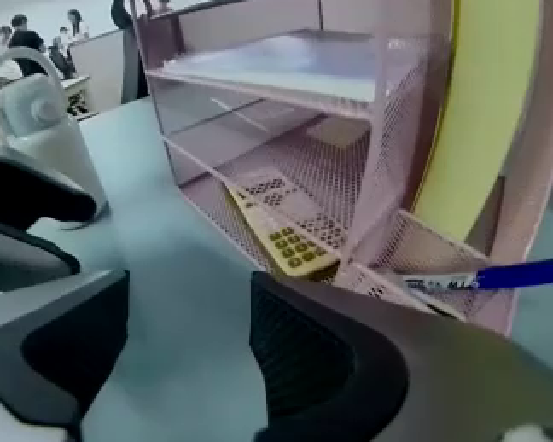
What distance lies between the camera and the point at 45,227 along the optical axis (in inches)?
9.84

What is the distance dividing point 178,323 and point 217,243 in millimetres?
91

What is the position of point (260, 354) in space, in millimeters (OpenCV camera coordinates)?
(-4, 52, 102)

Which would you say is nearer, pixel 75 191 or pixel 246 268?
pixel 75 191

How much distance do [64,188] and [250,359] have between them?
0.608 ft

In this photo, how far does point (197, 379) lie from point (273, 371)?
110mm

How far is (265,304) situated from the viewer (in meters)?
0.094

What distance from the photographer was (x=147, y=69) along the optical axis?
20.8 centimetres

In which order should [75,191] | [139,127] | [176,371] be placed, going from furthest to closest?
[139,127] > [176,371] > [75,191]

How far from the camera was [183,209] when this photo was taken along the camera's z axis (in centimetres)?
30.1

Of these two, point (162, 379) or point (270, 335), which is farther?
point (162, 379)

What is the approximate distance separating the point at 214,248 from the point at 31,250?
17.8 centimetres

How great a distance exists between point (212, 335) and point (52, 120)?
0.255 metres

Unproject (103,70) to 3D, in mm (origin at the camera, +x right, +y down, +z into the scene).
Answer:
(-1025, -899, 1131)

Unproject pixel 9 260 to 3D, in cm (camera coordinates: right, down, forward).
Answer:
(-12.3, 2.9, 8.4)

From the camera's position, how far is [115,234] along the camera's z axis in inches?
10.23

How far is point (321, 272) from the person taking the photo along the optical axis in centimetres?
23.6

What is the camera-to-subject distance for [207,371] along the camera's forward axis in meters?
0.178

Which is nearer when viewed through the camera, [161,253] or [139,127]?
[161,253]

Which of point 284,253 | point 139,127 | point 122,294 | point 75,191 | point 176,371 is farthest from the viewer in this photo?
point 139,127

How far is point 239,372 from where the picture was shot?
181mm

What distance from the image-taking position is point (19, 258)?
3.44 inches

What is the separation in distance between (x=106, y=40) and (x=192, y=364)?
5.175ft
